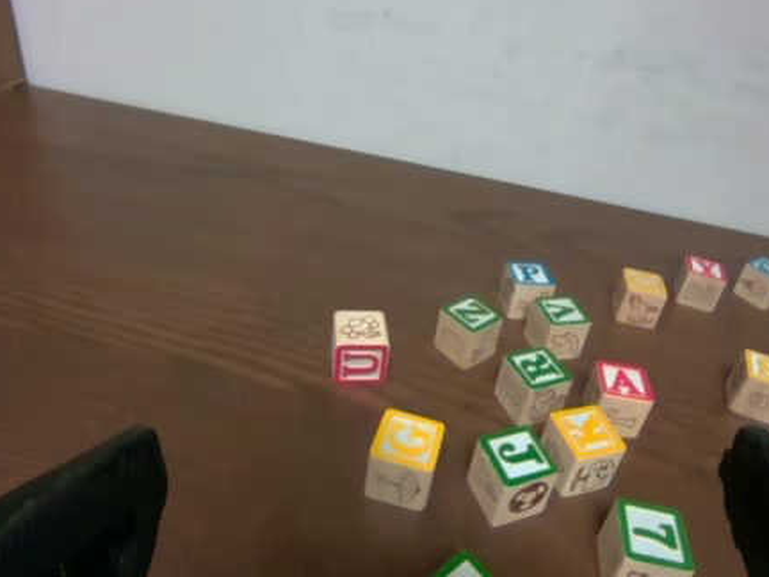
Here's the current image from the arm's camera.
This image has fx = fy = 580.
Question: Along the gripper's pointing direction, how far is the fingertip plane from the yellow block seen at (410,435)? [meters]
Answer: About 0.136m

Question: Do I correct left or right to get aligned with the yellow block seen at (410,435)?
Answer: Left

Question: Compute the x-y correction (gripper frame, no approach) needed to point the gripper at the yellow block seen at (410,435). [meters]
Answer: 0.014m to the left; 0.122m down

